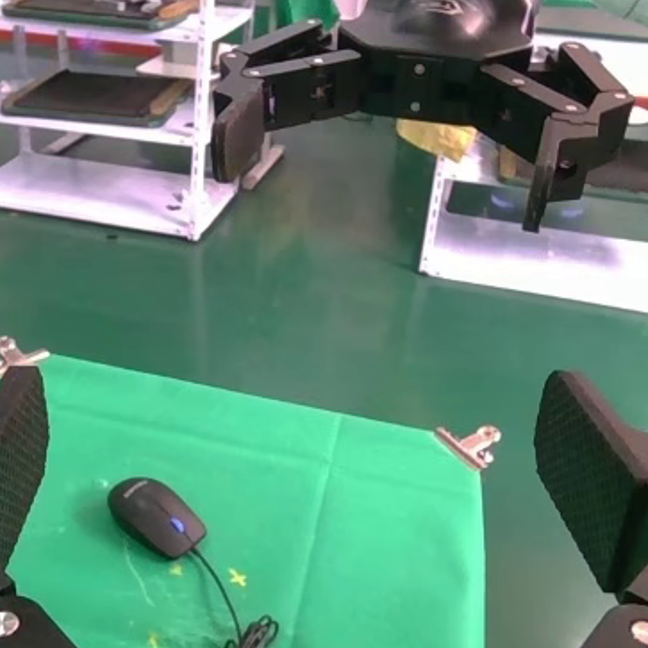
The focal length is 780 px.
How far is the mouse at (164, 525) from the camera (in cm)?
75.6
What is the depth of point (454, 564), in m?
0.726
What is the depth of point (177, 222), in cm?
275.9
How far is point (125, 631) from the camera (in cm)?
65.0
